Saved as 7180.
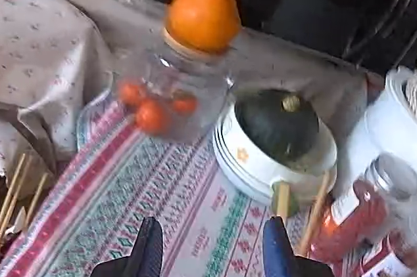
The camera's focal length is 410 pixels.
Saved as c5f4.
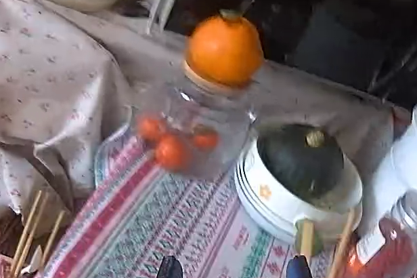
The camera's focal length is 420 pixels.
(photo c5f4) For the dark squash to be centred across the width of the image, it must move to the left.
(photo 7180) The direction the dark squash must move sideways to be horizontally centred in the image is left.
